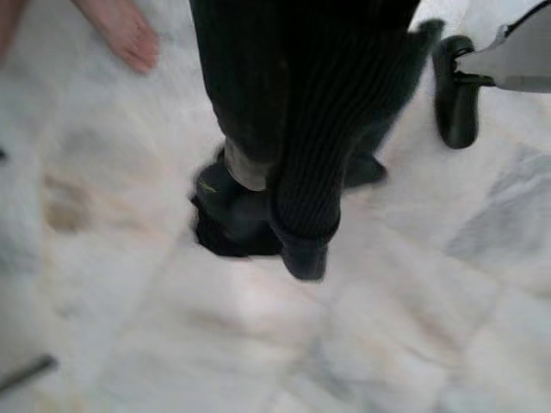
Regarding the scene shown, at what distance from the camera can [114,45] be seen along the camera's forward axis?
0.56m

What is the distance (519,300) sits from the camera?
0.64 meters

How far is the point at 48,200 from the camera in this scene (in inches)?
24.77

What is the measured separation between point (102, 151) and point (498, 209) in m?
0.74

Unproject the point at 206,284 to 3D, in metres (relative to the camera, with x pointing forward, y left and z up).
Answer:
(0.639, 0.131, -0.135)

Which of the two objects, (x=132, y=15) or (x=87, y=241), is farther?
(x=87, y=241)

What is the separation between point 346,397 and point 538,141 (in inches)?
23.34

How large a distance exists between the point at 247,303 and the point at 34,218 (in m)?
0.43

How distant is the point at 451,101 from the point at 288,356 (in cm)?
54.3

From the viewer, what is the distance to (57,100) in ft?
2.01

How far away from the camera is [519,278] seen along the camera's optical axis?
2.078 ft

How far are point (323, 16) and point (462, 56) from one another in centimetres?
59.1

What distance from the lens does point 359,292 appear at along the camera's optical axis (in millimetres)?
637

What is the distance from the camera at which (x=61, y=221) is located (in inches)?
24.91

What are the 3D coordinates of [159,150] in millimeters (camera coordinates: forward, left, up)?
(619, 211, 113)

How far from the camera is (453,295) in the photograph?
2.088 ft

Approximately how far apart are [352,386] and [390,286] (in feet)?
0.68

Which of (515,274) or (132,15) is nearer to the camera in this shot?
(132,15)

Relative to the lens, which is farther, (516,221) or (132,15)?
(516,221)

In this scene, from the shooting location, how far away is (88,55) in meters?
0.61

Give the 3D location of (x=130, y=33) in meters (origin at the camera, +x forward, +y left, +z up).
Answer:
(0.549, 0.236, 0.289)
